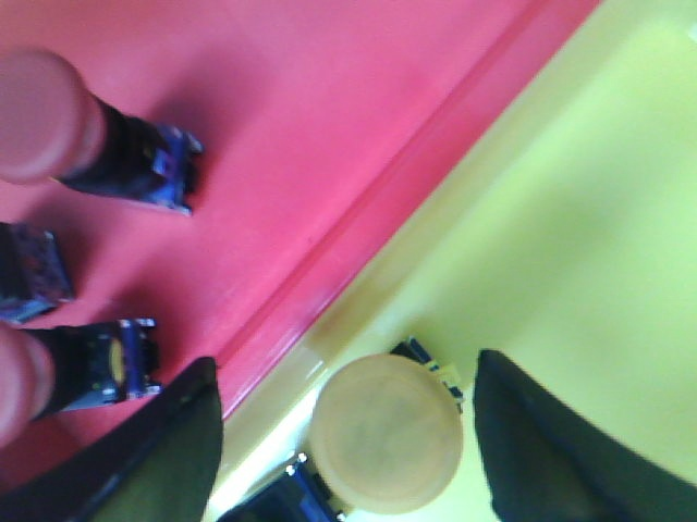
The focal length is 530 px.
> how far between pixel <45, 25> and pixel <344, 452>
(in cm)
22.9 cm.
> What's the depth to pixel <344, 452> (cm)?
13.4 cm.
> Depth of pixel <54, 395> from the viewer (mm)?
164 mm.
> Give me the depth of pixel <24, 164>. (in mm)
152 mm.
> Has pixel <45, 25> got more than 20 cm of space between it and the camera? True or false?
True.
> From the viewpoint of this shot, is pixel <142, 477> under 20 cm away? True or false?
True.
